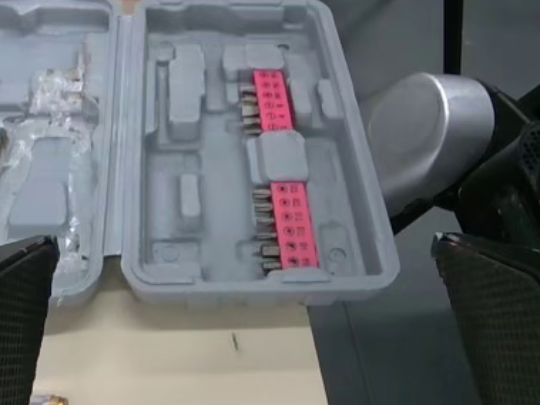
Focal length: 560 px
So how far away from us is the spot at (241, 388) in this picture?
9.1 in

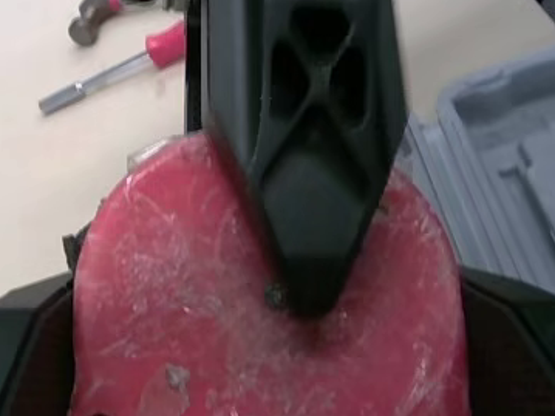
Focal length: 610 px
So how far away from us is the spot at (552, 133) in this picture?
9.9 in

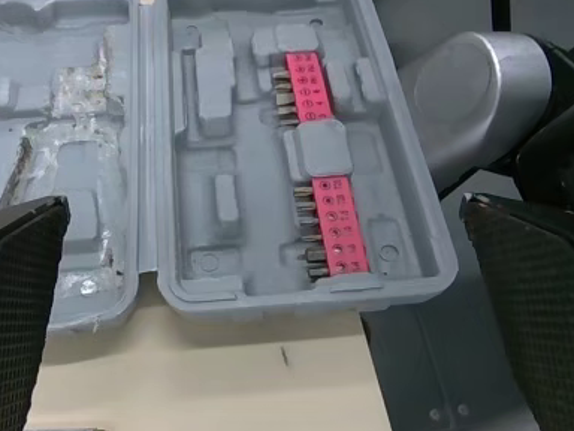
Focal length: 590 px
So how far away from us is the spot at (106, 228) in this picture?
10.1 in

